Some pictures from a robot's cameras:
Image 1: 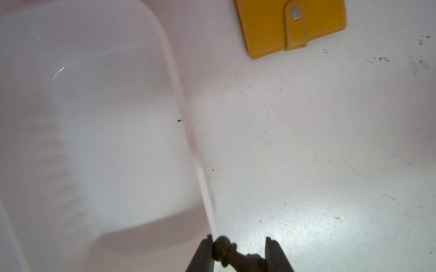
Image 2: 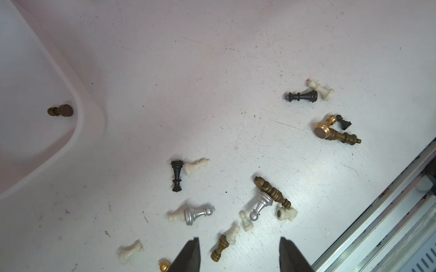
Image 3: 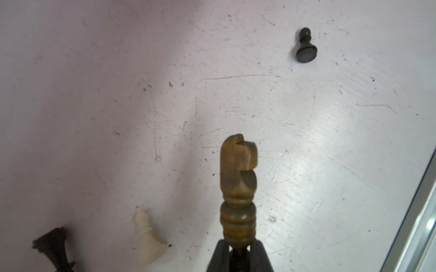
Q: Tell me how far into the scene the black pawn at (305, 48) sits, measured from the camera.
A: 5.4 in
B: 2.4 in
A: A
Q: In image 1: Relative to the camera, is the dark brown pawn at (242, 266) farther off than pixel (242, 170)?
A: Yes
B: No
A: B
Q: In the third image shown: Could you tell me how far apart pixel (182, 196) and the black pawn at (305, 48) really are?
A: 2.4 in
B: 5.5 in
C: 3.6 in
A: B
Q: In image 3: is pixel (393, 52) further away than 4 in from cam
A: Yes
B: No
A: A
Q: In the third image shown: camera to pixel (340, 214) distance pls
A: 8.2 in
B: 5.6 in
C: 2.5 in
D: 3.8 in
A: B
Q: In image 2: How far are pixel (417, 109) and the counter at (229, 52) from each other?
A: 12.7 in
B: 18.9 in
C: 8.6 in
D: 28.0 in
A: A
